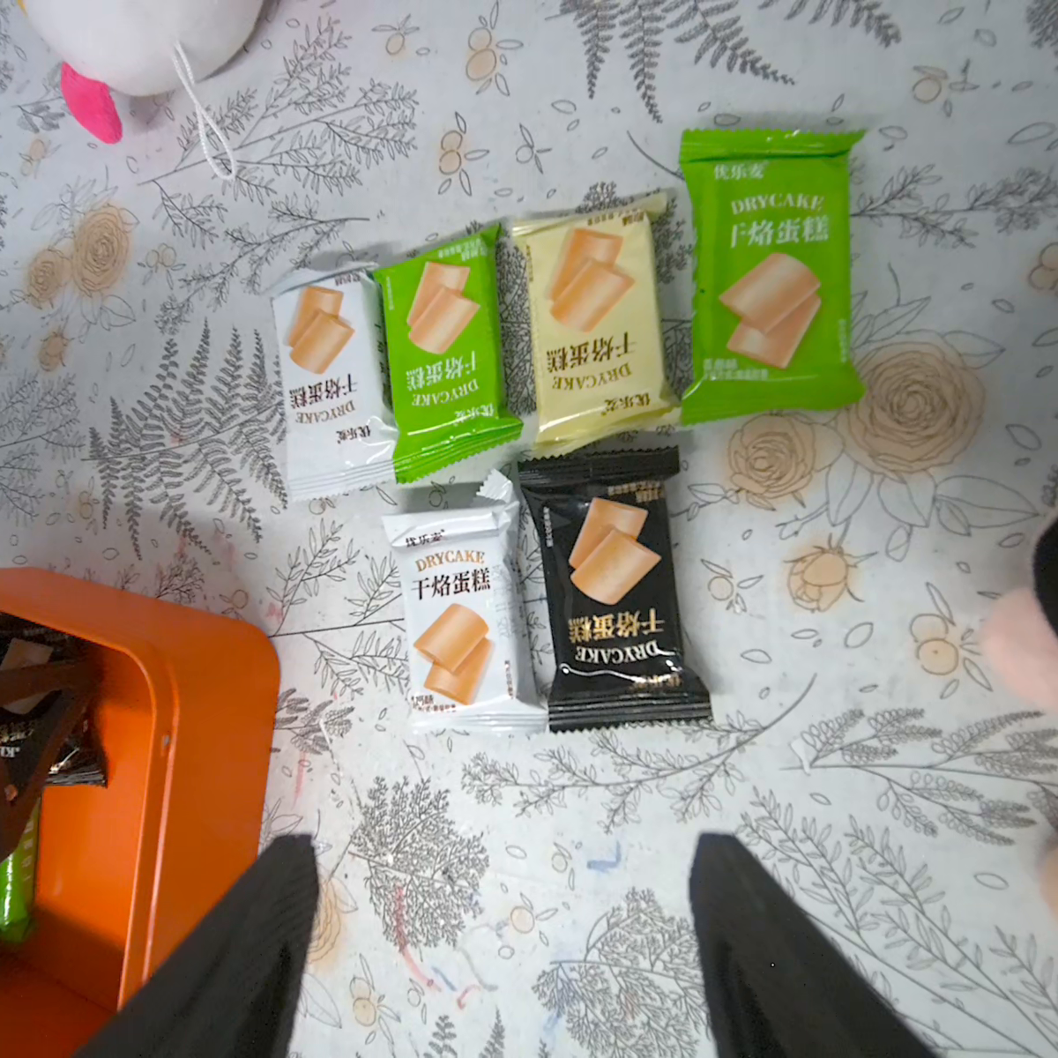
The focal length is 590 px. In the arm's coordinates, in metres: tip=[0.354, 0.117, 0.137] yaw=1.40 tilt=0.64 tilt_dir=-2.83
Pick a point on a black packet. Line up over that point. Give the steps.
Black packet: at (626, 681)
Going straight down, the gripper lands at: (613, 722)
Offset right in the picture ≈ 0.005 m
Offset up in the picture ≈ 0.014 m
Picture right, in the arm's axes = (cos(yaw), sin(yaw)) = (cos(1.40), sin(1.40)) = (0.170, 0.985)
Picture up, in the arm's axes = (-sin(yaw), cos(yaw)) = (-0.985, 0.170)
Move = offset right × picture right + offset up × picture up = 0.005 × (0.170, 0.985) + 0.014 × (-0.985, 0.170) = (-0.013, 0.007) m
New position = tip + move = (0.354, 0.117) + (-0.013, 0.007) = (0.341, 0.124) m
Distance to move = √((-0.013)² + 0.007²) = 0.015 m
Already lined up (within 0.02 m)? 0.015 < 0.02, so yes
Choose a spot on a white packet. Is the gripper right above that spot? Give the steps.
White packet: at (455, 548)
Going straight down, the gripper lands at: (613, 722)
Offset right in the picture ≈ -0.055 m
Offset up in the picture ≈ 0.054 m
Picture right, in the arm's axes = (cos(yaw), sin(yaw)) = (cos(1.40), sin(1.40)) = (0.170, 0.985)
Picture up, in the arm's axes = (-sin(yaw), cos(yaw)) = (-0.985, 0.170)
Move = offset right × picture right + offset up × picture up = -0.055 × (0.170, 0.985) + 0.054 × (-0.985, 0.170) = (-0.063, -0.045) m
New position = tip + move = (0.354, 0.117) + (-0.063, -0.045) = (0.291, 0.072) m
Distance to move = √((-0.063)² + (-0.045)²) = 0.077 m
Lined up (within 0.02 m)? 0.077 ≥ 0.02, so no
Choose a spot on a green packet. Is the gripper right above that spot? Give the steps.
Green packet: at (767, 178)
Going straight down, the gripper lands at: (613, 722)
Offset right in the picture ≈ 0.052 m
Offset up in the picture ≈ 0.159 m
Picture right, in the arm's axes = (cos(yaw), sin(yaw)) = (cos(1.40), sin(1.40)) = (0.170, 0.985)
Picture up, in the arm's axes = (-sin(yaw), cos(yaw)) = (-0.985, 0.170)
Move = offset right × picture right + offset up × picture up = 0.052 × (0.170, 0.985) + 0.159 × (-0.985, 0.170) = (-0.148, 0.078) m
New position = tip + move = (0.354, 0.117) + (-0.148, 0.078) = (0.206, 0.195) m
Distance to move = √((-0.148)² + 0.078²) = 0.167 m
Lined up (within 0.02 m)? 0.167 ≥ 0.02, so no
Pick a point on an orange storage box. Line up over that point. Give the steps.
Orange storage box: at (150, 846)
Going straight down, the gripper lands at: (613, 722)
Offset right in the picture ≈ -0.153 m
Offset up in the picture ≈ -0.042 m
Picture right, in the arm's axes = (cos(yaw), sin(yaw)) = (cos(1.40), sin(1.40)) = (0.170, 0.985)
Picture up, in the arm's axes = (-sin(yaw), cos(yaw)) = (-0.985, 0.170)
Move = offset right × picture right + offset up × picture up = -0.153 × (0.170, 0.985) + (-0.042) × (-0.985, 0.170) = (0.015, -0.158) m
New position = tip + move = (0.354, 0.117) + (0.015, -0.158) = (0.369, -0.041) m
Distance to move = √(0.015² + (-0.158)²) = 0.159 m
Already lined up (within 0.02 m)? 0.159 ≥ 0.02, so no
